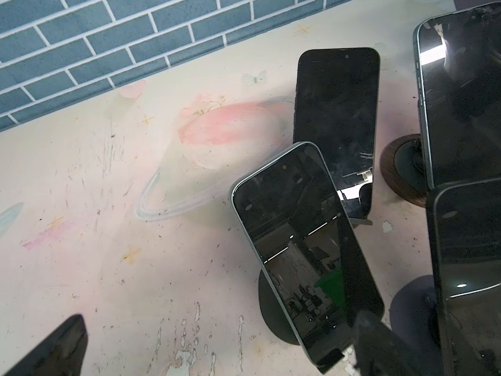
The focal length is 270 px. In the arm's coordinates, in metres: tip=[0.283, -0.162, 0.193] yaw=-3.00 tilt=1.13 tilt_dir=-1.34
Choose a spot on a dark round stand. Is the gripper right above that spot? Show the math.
Dark round stand: at (272, 310)
Going straight down, the gripper lands at: (252, 365)
Offset right in the image ≈ 0.023 m
Offset up in the image ≈ 0.040 m
Image right, in the arm's axes = (cos(yaw), sin(yaw)) = (cos(-3.00), sin(-3.00)) = (-0.990, -0.141)
Image up, in the arm's axes = (-sin(yaw), cos(yaw)) = (0.141, -0.990)
Move = offset right × image right + offset up × image up = 0.023 × (-0.990, -0.141) + 0.040 × (0.141, -0.990) = (-0.017, -0.043) m
Target = tip + move = (0.283, -0.162) + (-0.017, -0.043) = (0.266, -0.205) m
Length of the move = √((-0.017)² + (-0.043)²) = 0.046 m
Lined up (within 0.02 m)? 0.046 ≥ 0.02, so no
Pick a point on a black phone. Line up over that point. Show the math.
Black phone: at (336, 96)
Going straight down, the gripper lands at: (252, 365)
Offset right in the image ≈ 0.102 m
Offset up in the image ≈ 0.184 m
Image right, in the arm's axes = (cos(yaw), sin(yaw)) = (cos(-3.00), sin(-3.00)) = (-0.990, -0.141)
Image up, in the arm's axes = (-sin(yaw), cos(yaw)) = (0.141, -0.990)
Move = offset right × image right + offset up × image up = 0.102 × (-0.990, -0.141) + 0.184 × (0.141, -0.990) = (-0.075, -0.197) m
Target = tip + move = (0.283, -0.162) + (-0.075, -0.197) = (0.208, -0.359) m
Length of the move = √((-0.075)² + (-0.197)²) = 0.211 m
Lined up before the move (within 0.02 m)? 0.211 ≥ 0.02, so no
